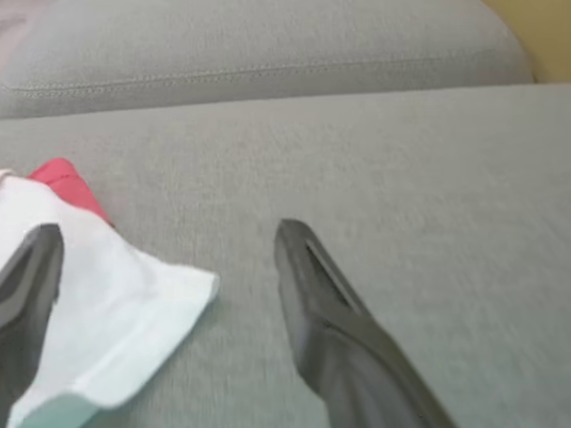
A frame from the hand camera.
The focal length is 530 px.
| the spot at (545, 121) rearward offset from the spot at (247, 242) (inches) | 4 |
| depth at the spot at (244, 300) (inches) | 8 |
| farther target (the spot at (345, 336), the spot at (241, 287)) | spot at (241, 287) |
